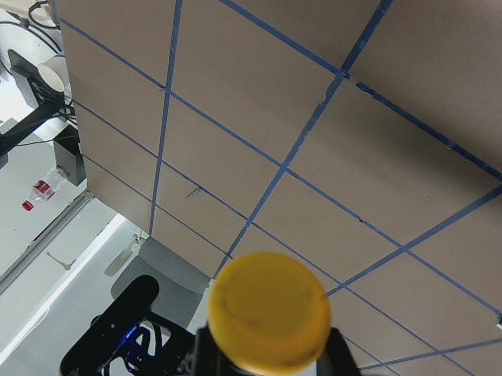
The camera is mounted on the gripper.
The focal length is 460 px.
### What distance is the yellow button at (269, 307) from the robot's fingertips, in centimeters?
Around 2.8 cm to the yellow button at (269, 307).

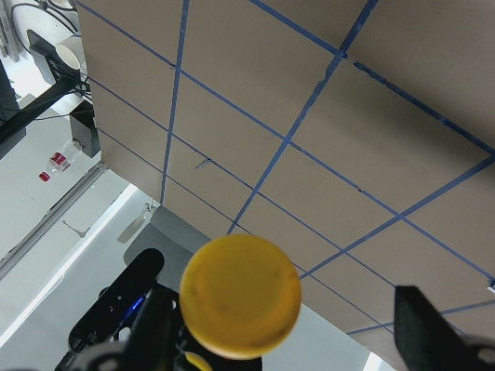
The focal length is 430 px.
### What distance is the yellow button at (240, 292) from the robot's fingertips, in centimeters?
Around 6.0 cm to the yellow button at (240, 292).

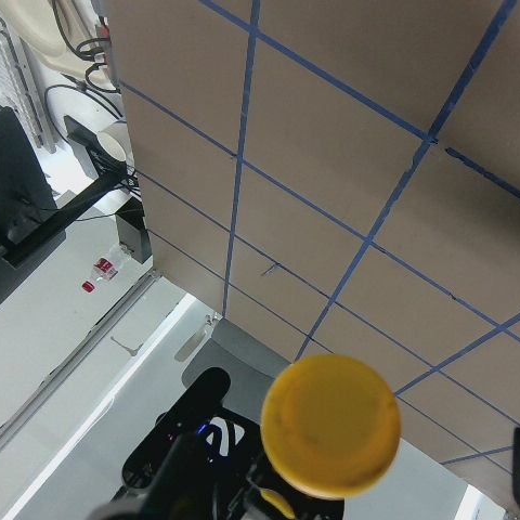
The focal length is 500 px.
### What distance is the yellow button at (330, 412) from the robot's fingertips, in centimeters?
Around 7.9 cm to the yellow button at (330, 412).

